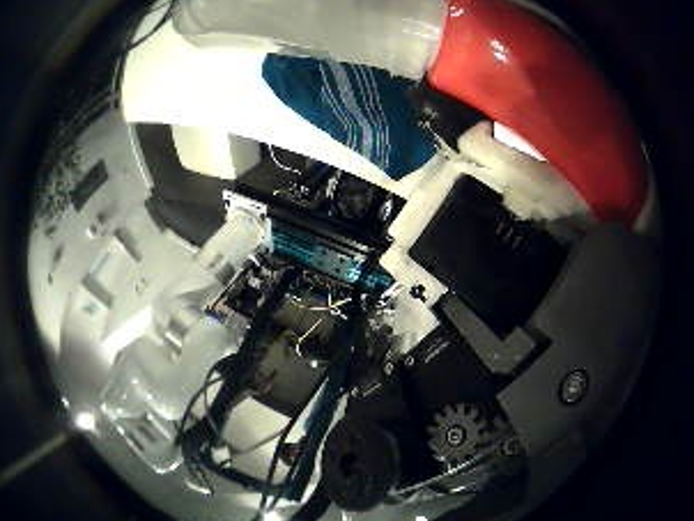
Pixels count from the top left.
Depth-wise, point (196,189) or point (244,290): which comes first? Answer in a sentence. The closer one is point (244,290).
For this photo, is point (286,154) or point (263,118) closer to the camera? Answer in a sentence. Point (263,118) is the nearer one.
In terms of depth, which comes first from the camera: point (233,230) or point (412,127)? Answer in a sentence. Point (412,127) is closer to the camera.
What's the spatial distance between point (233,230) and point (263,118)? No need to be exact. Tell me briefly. Roughly 25 centimetres in a straight line.
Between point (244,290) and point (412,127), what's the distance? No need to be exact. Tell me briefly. Roughly 64 centimetres in a straight line.
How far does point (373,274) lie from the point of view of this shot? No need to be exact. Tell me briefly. 42 centimetres.
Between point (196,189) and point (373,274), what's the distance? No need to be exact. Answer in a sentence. I get 221 centimetres.
